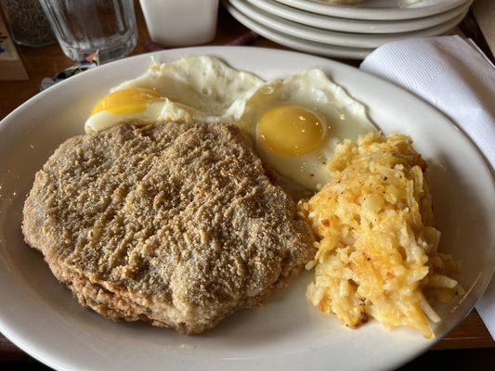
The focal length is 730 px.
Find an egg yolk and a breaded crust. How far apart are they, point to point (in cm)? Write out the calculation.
Egg yolk: at (127, 101), depth ≈ 47.6 cm
Breaded crust: at (164, 223), depth ≈ 41.4 cm
Offset across the image ≈ 8.3 cm
Depth offset = 47.6 - 41.4 = 6.2 cm
Straight-line distance = sqrt(offset across the image^2 + depth offset^2) = sqrt(8.3^2 + 6.2^2) = 10.4 cm
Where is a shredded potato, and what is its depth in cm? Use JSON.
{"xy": [378, 236], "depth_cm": 38.8}
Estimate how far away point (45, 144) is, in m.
0.48
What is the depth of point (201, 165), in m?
0.44
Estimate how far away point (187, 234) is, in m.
0.41
